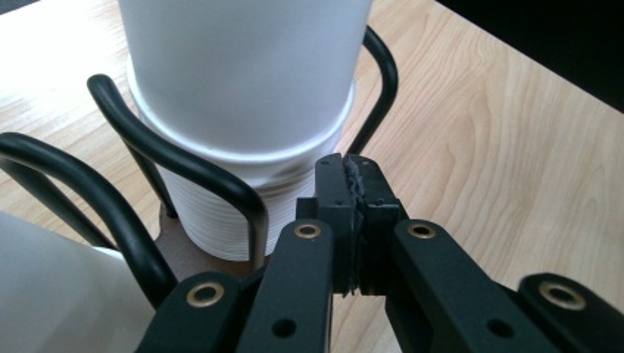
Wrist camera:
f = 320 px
In the depth comparison of the surface at (508, 61) and the surface at (218, 112), the closer one is the surface at (218, 112).
Between the surface at (280, 21) and the surface at (589, 222), the lens is nearest to the surface at (280, 21).
For the surface at (612, 162) versus the surface at (268, 133), the deeper object is the surface at (612, 162).
The estimated depth of the surface at (283, 119) from the camera is 91 mm.
A straight line from the surface at (280, 21) to the surface at (268, 133) would be 33 mm long.
